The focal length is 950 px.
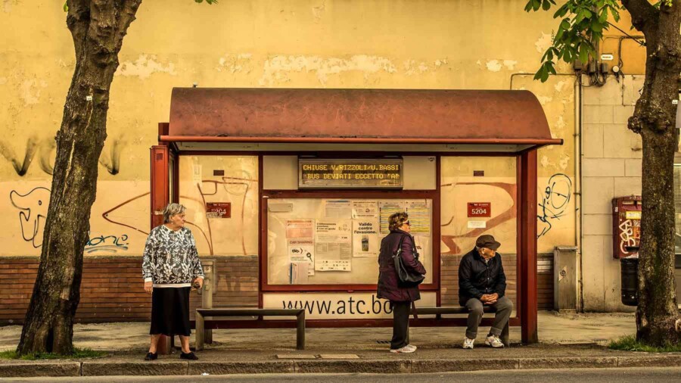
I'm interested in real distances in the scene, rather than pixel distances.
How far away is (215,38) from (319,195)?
3.61m

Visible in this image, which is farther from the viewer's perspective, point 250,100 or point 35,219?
point 35,219

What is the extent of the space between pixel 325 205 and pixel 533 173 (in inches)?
96.9

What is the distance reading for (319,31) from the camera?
13930 mm

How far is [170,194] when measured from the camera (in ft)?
35.1

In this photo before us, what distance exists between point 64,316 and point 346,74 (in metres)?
5.85

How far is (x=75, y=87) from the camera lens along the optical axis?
1002 cm

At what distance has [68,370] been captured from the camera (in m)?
9.33

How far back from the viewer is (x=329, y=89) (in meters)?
11.0

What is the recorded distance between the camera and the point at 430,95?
433 inches

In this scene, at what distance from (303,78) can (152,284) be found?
5144 mm

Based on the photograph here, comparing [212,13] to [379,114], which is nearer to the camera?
[379,114]

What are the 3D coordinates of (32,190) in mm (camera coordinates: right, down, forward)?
(-4303, -16, 13359)

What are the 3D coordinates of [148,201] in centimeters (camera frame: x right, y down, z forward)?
(-271, 14, 1349)

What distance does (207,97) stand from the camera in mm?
10680

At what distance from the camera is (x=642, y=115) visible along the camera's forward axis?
1049cm

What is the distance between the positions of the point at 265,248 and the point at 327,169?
1.18m

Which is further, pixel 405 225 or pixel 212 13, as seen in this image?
pixel 212 13

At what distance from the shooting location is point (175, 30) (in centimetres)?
1369

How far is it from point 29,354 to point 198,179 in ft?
8.93

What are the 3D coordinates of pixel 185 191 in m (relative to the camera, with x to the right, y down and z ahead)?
(-1.78, 0.00, 10.92)
